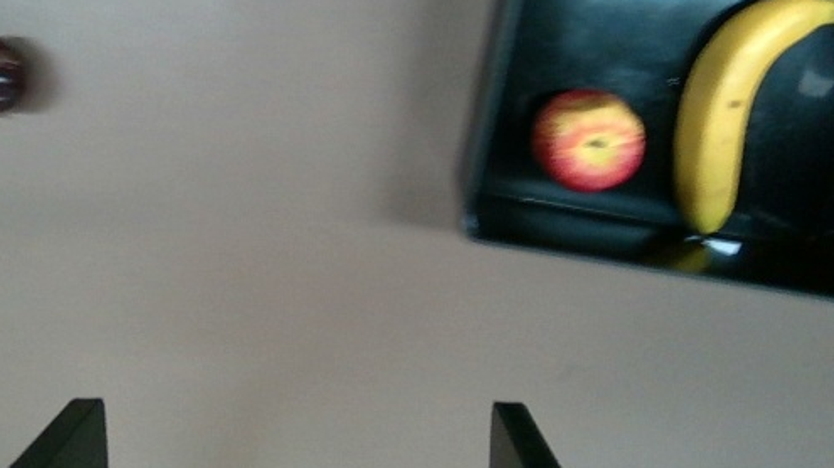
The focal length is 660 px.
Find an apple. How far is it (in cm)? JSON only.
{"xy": [587, 138], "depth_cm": 45.0}
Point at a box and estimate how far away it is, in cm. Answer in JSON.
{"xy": [523, 49], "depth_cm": 50.0}
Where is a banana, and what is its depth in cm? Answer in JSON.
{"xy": [730, 106], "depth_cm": 46.4}
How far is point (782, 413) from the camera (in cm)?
57.5
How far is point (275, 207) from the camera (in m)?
0.540
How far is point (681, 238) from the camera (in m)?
0.514
